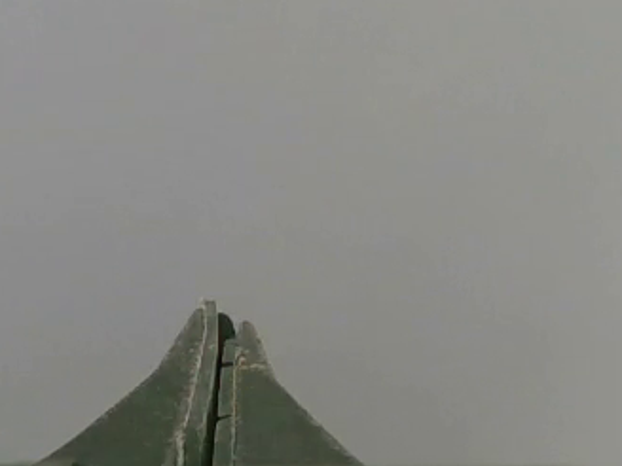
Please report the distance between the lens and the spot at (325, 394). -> roughly 65.4 cm
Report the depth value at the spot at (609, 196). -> roughly 69.2 cm
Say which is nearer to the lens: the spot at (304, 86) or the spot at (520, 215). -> the spot at (304, 86)
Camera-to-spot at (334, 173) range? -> roughly 60.3 cm
